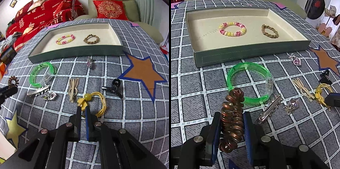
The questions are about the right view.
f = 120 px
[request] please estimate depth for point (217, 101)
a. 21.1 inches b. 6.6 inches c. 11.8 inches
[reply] b
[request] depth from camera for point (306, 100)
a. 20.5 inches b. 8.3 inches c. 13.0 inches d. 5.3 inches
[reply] b
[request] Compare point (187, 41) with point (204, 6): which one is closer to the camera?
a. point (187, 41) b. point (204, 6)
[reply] a
